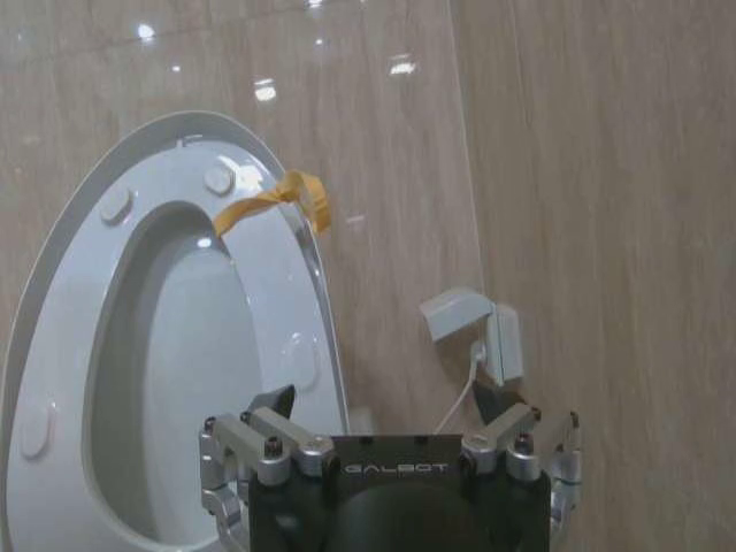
Of the raised lid at <161, 368> and pixel <403, 316>, the more remote from the camera is pixel <403, 316>.
The camera is separated from pixel <567, 59> by 42.3 centimeters.
Between pixel <587, 128> and pixel <77, 64>, the greater distance from the camera belongs to pixel <77, 64>.
Given pixel <492, 107> and pixel <236, 62>, the farther one from the lens is pixel <236, 62>.
The photo places pixel <472, 189> at a depth of 74.3 centimeters.
